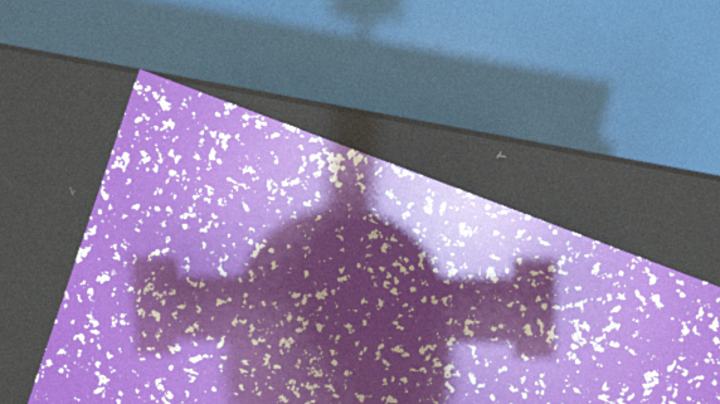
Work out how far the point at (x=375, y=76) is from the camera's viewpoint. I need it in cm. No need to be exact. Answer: 112 centimetres
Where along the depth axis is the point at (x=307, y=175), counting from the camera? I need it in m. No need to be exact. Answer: 0.25 metres
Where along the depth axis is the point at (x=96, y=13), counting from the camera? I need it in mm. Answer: 1138 millimetres
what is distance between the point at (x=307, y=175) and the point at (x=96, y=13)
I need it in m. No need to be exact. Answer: 1.00 metres
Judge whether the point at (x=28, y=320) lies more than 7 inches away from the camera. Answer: yes
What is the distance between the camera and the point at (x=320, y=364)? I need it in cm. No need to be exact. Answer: 26 centimetres
